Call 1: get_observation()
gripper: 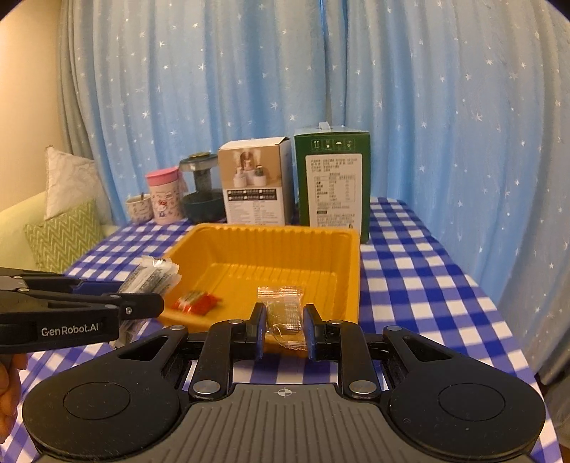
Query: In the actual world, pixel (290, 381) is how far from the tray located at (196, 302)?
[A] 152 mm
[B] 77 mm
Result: A
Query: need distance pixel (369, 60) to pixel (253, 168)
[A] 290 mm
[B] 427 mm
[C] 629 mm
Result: B
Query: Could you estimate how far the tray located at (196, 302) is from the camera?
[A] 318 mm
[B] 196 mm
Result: A
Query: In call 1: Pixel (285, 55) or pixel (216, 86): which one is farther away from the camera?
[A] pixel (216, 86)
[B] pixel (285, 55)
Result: A
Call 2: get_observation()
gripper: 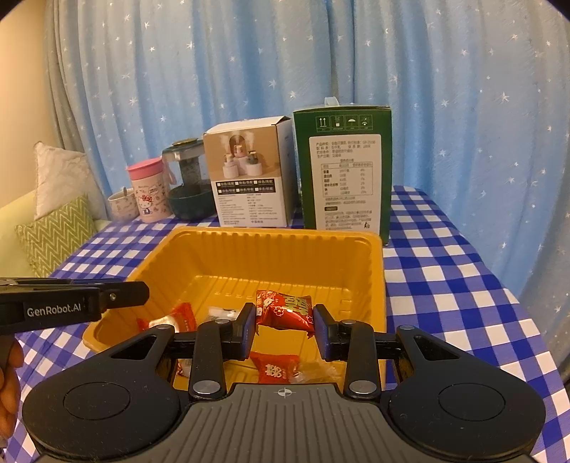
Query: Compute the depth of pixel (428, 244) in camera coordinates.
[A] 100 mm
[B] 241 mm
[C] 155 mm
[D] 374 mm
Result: D
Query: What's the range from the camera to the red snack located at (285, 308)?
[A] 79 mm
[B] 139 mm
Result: B
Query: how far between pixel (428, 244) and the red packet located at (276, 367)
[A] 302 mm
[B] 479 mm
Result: A
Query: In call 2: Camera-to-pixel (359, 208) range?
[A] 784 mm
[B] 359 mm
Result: B
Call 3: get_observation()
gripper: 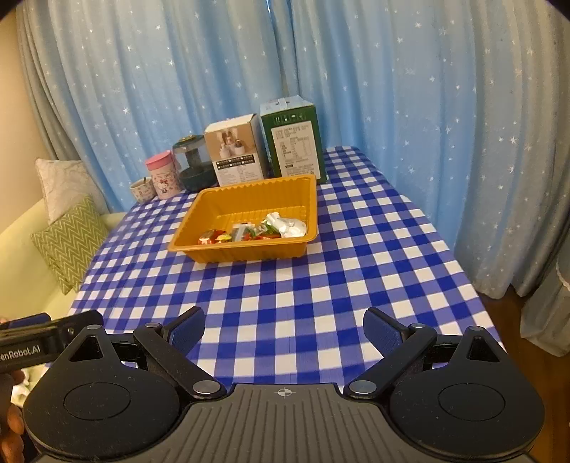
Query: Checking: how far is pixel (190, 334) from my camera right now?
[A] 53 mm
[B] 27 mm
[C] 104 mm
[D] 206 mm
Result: C
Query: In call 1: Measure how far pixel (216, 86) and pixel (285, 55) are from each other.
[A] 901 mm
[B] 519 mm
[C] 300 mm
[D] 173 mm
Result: C
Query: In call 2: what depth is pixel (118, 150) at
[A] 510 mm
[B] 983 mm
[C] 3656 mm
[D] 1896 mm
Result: B
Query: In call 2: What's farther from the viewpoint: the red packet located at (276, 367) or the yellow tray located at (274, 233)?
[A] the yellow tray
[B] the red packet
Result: A
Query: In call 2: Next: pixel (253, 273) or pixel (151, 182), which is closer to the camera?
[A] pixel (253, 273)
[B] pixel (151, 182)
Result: A
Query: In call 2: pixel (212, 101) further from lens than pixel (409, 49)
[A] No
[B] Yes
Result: B
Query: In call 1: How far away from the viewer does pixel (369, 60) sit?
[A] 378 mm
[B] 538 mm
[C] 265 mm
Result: B
